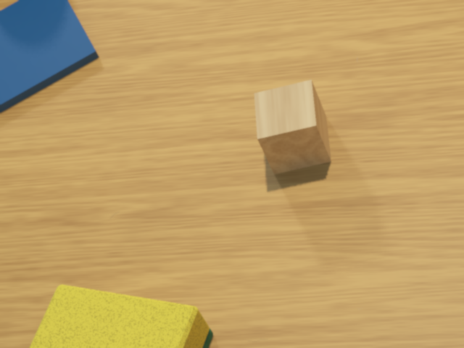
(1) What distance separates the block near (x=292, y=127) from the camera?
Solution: 31.0 inches
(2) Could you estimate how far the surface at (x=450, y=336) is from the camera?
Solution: 28.1 inches
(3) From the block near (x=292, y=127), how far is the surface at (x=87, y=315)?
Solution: 6.3 inches
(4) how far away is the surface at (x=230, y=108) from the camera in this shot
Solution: 33.8 inches
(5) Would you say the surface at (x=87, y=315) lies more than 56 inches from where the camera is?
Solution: no
